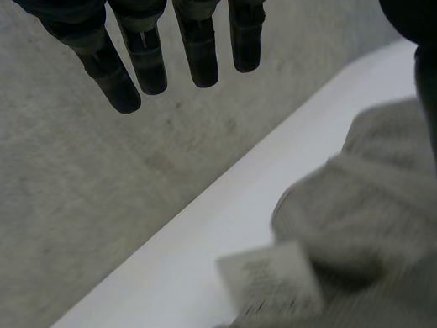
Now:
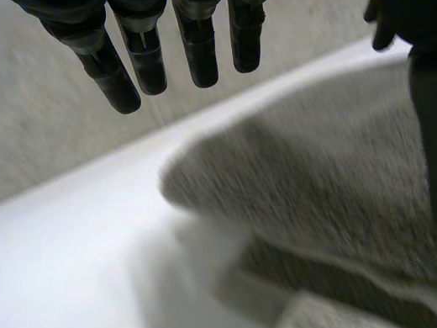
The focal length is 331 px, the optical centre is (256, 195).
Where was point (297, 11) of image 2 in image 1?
[268, 72]
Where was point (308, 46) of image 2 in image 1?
[286, 99]
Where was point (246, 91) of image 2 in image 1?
[243, 155]
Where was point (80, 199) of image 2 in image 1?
[126, 312]
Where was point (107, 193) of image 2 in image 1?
[151, 298]
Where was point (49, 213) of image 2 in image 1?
out of view
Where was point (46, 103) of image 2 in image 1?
[63, 223]
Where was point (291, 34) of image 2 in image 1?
[268, 94]
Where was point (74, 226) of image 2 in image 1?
out of view
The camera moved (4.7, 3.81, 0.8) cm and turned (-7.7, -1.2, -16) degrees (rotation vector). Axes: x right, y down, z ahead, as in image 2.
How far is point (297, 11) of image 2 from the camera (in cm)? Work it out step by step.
In image 1: (268, 72)
Lens distortion: small
Without the rotation = (268, 72) rotated by (7.7, 1.2, 16) degrees = (318, 28)
Shift in x = 318 − 297 = 21 px
Pixels from centre = 318 − 256 = 62 px
Depth = (focal length × move right − pixels from centre × move ahead) ÷ shift = (331 × 4.7 − 62 × 0.8) ÷ 21 = (1555.7 − 49.6) ÷ 21 = 1506.1 ÷ 21 = 71.7 cm
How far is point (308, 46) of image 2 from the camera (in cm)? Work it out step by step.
In image 1: (286, 99)
Lens distortion: small
Without the rotation = (286, 99) rotated by (7.7, 1.2, 16) degrees = (328, 63)
Shift in x = 328 − 308 = 20 px
Pixels from centre = 328 − 256 = 72 px
Depth = (focal length × move right − pixels from centre × move ahead) ÷ shift = (331 × 4.7 − 72 × 0.8) ÷ 20 = (1555.7 − 57.6) ÷ 20 = 1498.1 ÷ 20 = 74.9 cm
